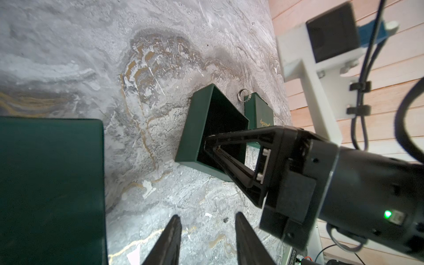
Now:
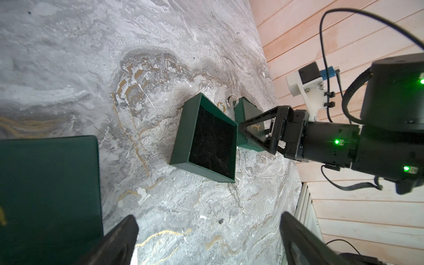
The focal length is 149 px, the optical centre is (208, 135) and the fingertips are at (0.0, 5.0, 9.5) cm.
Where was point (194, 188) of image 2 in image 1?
[201, 184]
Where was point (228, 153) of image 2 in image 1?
[236, 150]
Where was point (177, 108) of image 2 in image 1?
[188, 97]
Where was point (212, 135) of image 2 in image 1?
[222, 131]
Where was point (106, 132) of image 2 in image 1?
[112, 117]
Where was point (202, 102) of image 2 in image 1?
[214, 94]
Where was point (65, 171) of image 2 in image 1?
[65, 158]
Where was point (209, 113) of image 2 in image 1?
[220, 106]
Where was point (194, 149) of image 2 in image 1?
[203, 145]
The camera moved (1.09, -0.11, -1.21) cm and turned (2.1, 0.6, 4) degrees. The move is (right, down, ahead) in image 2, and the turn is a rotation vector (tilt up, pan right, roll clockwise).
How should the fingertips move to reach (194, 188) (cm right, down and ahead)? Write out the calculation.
Match in image 1: (201, 184)
Lens distortion: small
Corrected for the turn = (201, 184) rotated by (-2.1, -0.6, -4) degrees = (203, 191)
Disparity in x = 203 - 194 = 9 px, too small to triangulate
Estimated depth ≈ 18.1 cm
Right of the camera ≈ -1.6 cm
Down from the camera ≈ 6.1 cm
From the fingertips = (right, down, depth) - fingertips = (-1.6, 6.1, 18.1) - (0.0, 5.0, 9.5) = (-1.6, 1.1, 8.6) cm
Between the fingers? no
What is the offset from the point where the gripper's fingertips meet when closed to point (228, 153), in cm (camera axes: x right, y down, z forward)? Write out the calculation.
Match in image 1: (236, 150)
Lens distortion: small
Corrected for the turn = (236, 150) rotated by (-2.1, -0.6, -4) degrees = (236, 154)
Disparity in x = 236 - 228 = 8 px, too small to triangulate
Estimated depth ≈ 20.7 cm
Right of the camera = (x - centre x) × depth / focal length = (228 - 208) × 20.7 / 149 = 2.8 cm
Down from the camera = (y - centre y) × depth / focal length = (153 - 135) × 20.7 / 149 = 2.5 cm
From the fingertips = (right, down, depth) - fingertips = (2.8, 2.5, 20.7) - (0.0, 5.0, 9.5) = (2.8, -2.5, 11.2) cm
Between the fingers? no
